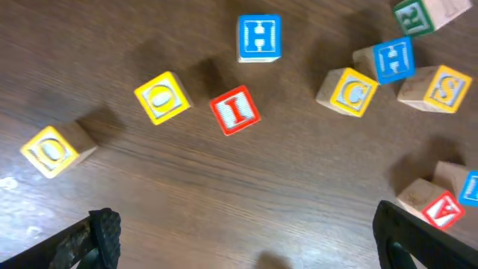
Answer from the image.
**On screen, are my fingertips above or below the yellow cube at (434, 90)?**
below

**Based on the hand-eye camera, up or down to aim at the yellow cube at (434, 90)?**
up

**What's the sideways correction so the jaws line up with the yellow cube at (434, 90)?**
0.158 m right

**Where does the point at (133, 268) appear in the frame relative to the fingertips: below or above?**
below

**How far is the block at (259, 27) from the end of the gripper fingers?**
0.139 m

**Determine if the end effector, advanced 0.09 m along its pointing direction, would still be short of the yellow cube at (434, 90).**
yes

